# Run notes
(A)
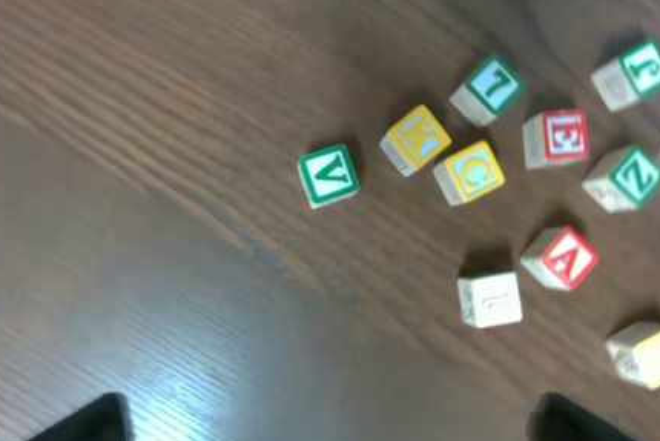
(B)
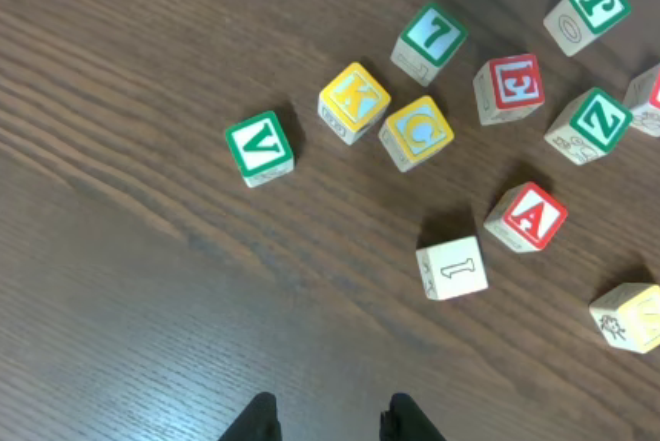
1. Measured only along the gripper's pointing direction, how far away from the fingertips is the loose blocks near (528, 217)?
Approximately 0.190 m.
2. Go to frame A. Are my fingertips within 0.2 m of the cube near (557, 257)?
No.
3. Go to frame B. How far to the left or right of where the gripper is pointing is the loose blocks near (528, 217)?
Right by 0.114 m.
